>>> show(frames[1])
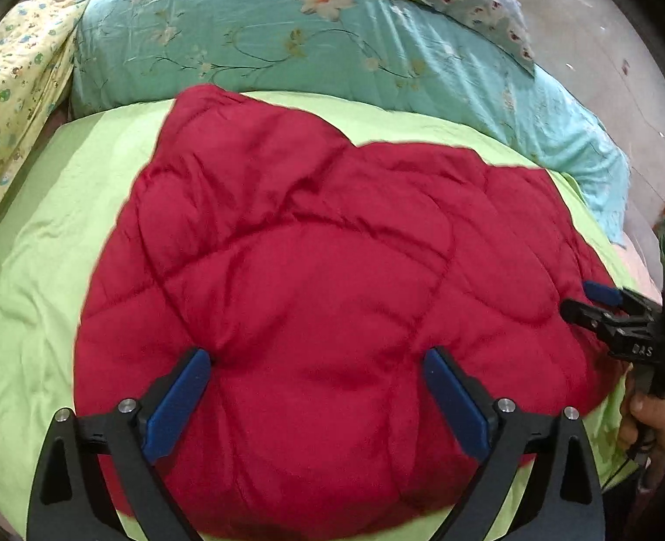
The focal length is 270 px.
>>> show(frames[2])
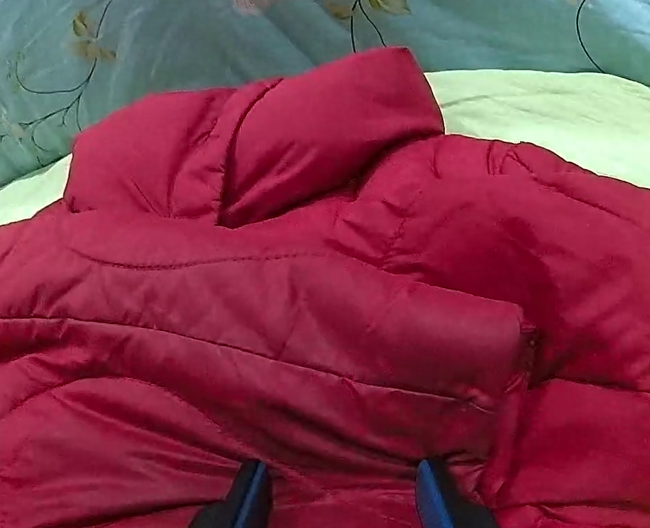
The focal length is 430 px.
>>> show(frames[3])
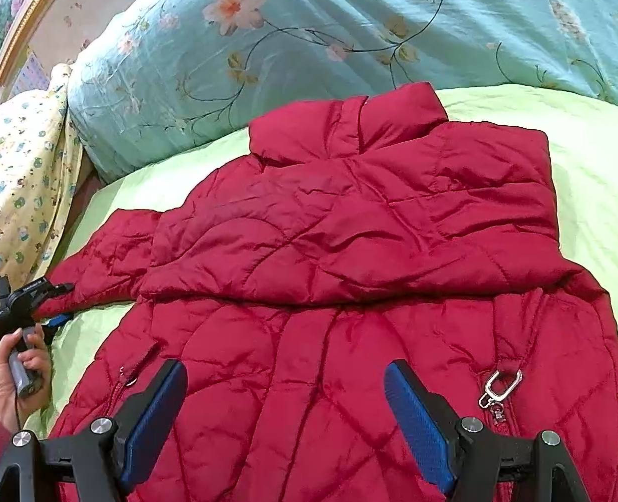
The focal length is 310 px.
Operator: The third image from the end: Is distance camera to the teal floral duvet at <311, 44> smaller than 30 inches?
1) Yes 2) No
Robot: 1
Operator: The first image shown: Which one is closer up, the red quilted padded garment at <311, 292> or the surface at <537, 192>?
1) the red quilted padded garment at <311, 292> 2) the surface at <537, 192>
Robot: 1
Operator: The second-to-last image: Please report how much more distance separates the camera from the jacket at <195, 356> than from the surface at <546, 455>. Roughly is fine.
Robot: 1 inch
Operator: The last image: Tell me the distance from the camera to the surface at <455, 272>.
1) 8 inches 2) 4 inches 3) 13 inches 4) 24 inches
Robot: 1
